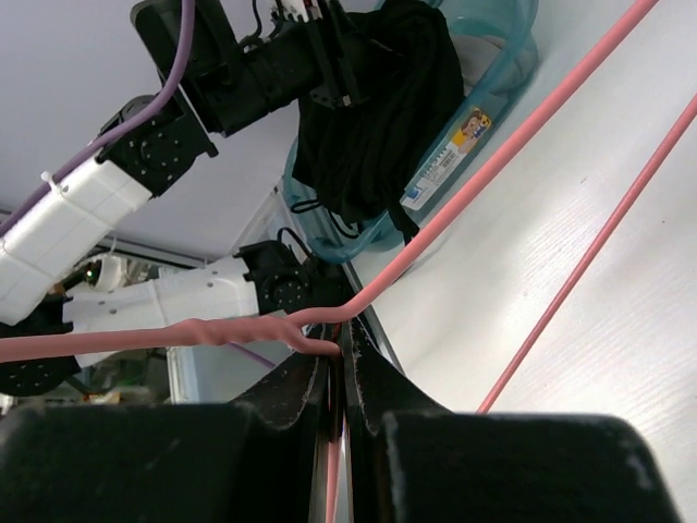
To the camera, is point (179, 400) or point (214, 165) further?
point (179, 400)

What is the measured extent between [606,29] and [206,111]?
1.254 feet

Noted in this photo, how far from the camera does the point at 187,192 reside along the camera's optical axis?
761 mm

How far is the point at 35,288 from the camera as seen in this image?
37.3 centimetres

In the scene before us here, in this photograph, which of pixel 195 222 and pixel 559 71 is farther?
pixel 195 222

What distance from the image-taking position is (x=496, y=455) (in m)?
0.03

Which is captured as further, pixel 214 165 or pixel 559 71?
pixel 214 165

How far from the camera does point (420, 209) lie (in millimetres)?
496

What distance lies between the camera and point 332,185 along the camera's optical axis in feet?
1.65

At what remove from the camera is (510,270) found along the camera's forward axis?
0.42 m

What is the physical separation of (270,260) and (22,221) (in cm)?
24.2

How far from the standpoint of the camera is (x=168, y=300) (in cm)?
45.9

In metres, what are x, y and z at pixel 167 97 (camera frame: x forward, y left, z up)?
(0.329, 0.141, 0.130)

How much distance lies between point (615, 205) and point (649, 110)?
0.279ft

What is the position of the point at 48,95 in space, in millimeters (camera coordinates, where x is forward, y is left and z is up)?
(577, 410, 232)

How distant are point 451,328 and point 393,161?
18.7cm

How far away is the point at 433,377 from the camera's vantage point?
46.3 cm
